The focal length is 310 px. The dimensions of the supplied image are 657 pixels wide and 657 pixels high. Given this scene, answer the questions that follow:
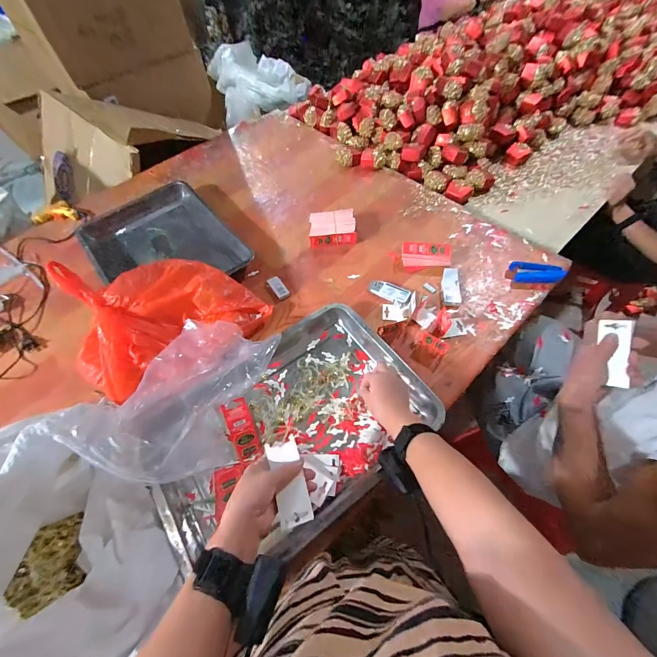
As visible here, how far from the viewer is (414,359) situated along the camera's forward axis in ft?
2.197

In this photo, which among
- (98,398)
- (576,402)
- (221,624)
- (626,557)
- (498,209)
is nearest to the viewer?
(221,624)

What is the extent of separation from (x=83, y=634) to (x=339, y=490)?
0.358 m

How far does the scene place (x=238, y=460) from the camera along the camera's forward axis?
0.566m

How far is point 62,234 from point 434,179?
3.675 feet

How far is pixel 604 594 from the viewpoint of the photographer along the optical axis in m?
1.014

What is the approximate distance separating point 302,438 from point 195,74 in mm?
2028

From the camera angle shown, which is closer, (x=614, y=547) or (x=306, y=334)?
(x=614, y=547)

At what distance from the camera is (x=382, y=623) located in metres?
0.274

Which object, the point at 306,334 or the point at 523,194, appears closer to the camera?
the point at 306,334

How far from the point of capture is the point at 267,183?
3.334ft

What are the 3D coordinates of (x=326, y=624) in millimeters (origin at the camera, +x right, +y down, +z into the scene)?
(-2, 260, 270)

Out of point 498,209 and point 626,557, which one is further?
point 498,209

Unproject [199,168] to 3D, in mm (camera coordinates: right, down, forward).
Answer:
(-446, -550, 1058)

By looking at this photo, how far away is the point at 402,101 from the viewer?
1037 mm

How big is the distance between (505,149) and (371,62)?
0.675 meters

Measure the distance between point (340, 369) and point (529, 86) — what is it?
1.206 metres

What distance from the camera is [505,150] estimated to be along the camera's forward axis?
1.039 metres

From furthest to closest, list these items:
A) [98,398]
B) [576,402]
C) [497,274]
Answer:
[497,274], [98,398], [576,402]

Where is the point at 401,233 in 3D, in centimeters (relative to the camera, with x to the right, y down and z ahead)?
(20.2, -26.4, 85.2)

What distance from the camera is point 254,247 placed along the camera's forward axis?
2.750ft

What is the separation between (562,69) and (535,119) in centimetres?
19.4

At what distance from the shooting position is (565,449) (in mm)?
557
